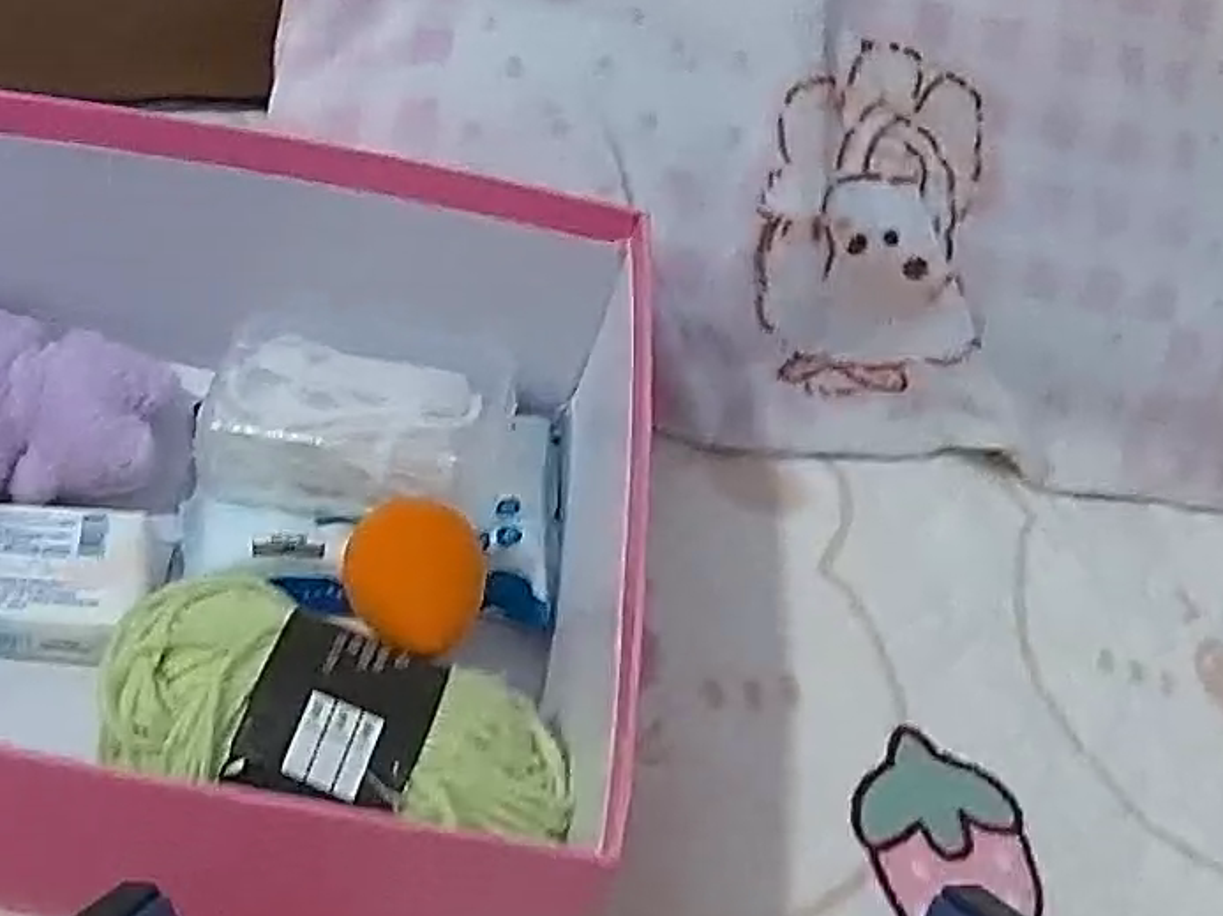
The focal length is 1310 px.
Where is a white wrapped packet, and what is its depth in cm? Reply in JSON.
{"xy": [4, 602], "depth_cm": 32.2}
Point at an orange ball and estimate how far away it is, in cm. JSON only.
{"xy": [413, 567], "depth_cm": 31.8}
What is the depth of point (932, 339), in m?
0.405
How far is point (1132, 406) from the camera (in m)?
0.421
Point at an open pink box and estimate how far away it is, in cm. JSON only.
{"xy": [348, 870], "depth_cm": 25.0}
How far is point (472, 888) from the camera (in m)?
0.252
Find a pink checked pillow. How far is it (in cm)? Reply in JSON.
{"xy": [1054, 37], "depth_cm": 36.9}
